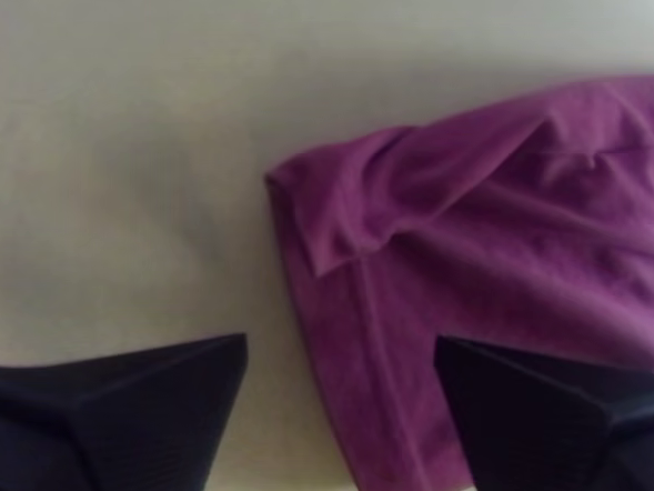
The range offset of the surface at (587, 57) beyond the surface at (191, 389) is 7.1cm.
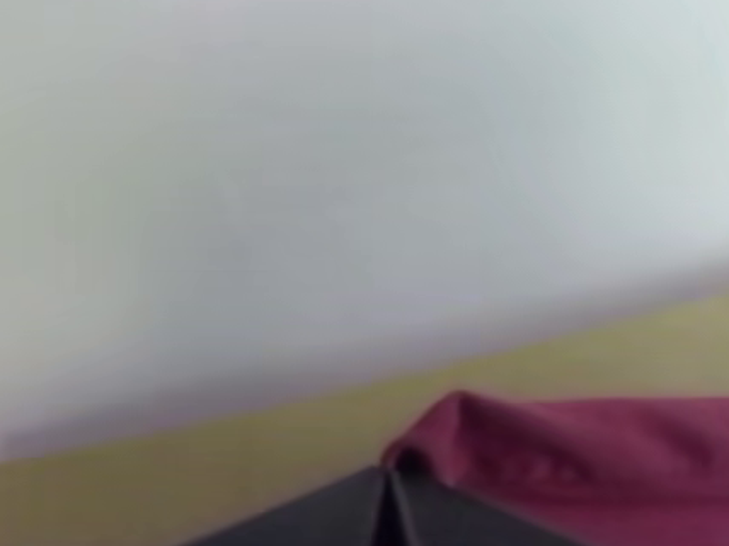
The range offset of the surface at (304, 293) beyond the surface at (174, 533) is 16.5cm.
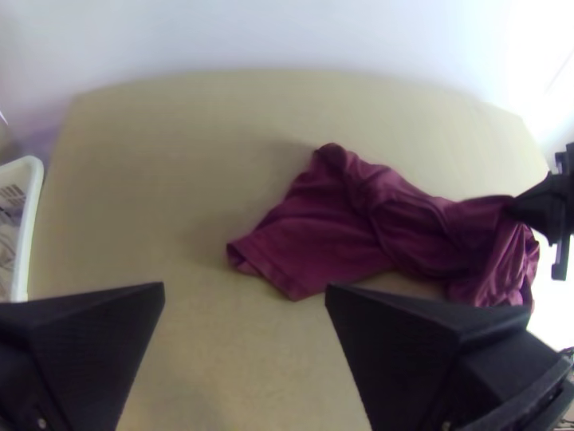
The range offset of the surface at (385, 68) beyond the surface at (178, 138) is 23.9cm.
